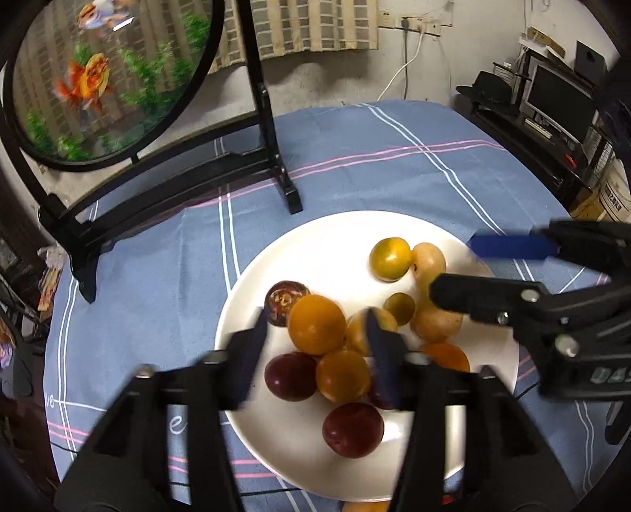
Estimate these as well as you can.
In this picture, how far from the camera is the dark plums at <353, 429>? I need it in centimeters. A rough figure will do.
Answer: 12 cm
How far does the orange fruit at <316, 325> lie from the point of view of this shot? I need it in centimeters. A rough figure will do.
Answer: 16 cm
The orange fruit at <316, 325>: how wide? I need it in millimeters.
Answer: 43 mm
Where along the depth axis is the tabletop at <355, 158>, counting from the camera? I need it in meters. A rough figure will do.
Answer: 0.33 m
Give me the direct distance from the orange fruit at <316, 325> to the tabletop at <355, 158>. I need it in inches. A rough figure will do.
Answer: 10 in
